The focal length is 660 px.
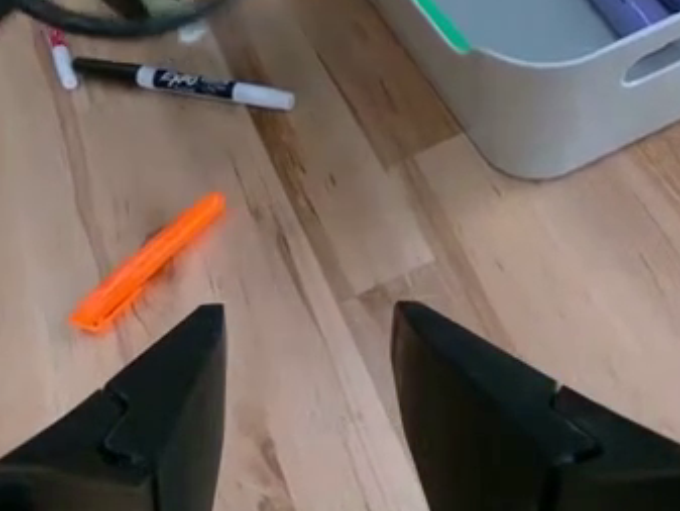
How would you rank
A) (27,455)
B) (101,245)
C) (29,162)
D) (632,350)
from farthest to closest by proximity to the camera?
1. (29,162)
2. (101,245)
3. (632,350)
4. (27,455)

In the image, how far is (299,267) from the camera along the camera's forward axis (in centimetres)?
28.2

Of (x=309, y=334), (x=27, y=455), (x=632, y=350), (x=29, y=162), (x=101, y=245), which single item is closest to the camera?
(x=27, y=455)

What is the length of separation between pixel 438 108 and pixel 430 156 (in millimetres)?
27

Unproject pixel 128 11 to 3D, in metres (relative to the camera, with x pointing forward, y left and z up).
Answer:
(0.314, 0.108, 0.124)

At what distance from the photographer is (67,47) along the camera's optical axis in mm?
365

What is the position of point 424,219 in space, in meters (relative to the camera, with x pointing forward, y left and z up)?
(0.282, -0.035, 0.016)

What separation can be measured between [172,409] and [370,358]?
19.5 cm

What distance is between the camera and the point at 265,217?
29.6 centimetres

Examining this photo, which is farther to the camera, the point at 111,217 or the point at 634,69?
the point at 111,217

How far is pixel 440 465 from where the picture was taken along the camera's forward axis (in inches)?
3.49

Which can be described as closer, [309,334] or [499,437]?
[499,437]

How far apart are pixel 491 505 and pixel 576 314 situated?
0.19 meters

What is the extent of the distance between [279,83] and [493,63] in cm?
13.9

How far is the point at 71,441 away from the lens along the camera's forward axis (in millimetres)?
61

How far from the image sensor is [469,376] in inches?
3.14

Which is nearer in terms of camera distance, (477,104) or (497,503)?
(497,503)

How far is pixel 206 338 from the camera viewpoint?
0.09m

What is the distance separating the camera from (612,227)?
268 mm

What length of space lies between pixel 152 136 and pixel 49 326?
0.11m

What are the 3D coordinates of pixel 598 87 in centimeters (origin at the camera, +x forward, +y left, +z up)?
(22.3, -8.3, 5.5)

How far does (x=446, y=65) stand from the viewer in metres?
0.26

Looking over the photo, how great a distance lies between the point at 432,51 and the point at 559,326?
0.12 m
